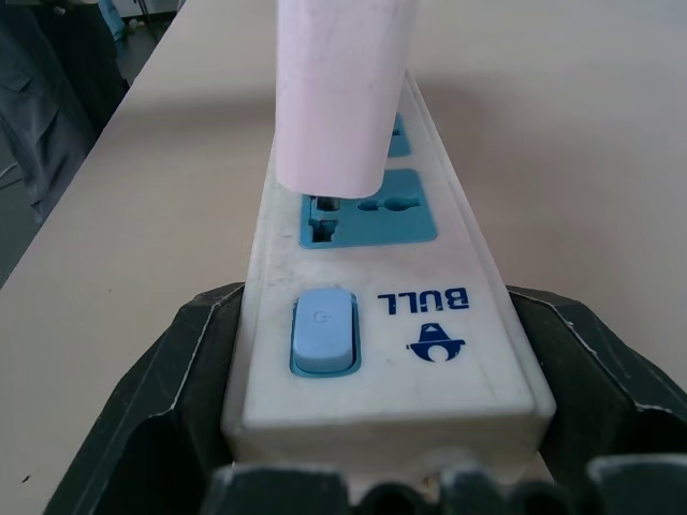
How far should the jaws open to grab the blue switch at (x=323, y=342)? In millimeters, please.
11
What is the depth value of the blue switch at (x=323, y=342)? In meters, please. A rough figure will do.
0.07
